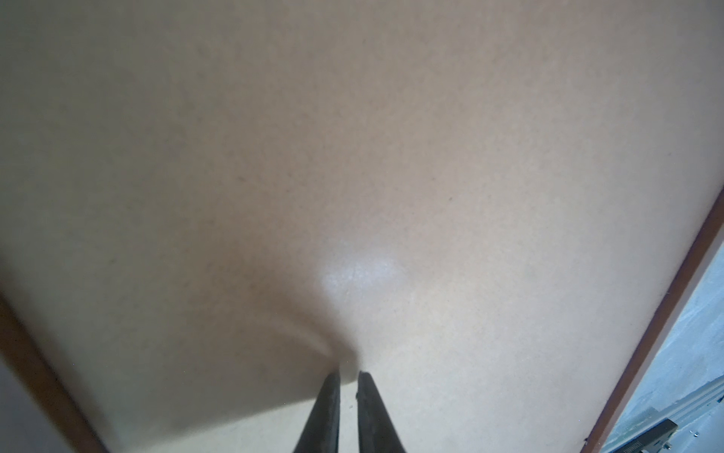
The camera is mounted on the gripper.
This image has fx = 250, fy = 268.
please estimate depth for pixel (350, 97)
Answer: 6.2cm
please estimate depth for pixel (635, 237)
Answer: 13.8cm
please estimate depth for pixel (552, 107)
Answer: 8.5cm
please estimate depth for pixel (570, 54)
Answer: 8.1cm
please estimate depth for pixel (289, 276)
Answer: 7.5cm
